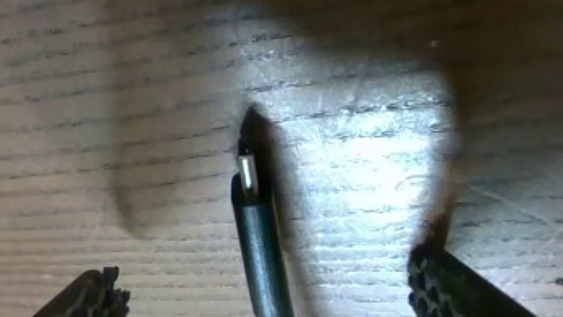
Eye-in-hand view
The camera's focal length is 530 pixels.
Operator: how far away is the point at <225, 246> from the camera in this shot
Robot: approximately 10.2 cm
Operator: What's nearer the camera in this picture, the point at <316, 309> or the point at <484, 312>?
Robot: the point at <484, 312>
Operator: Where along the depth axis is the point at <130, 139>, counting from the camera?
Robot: approximately 8.7 cm
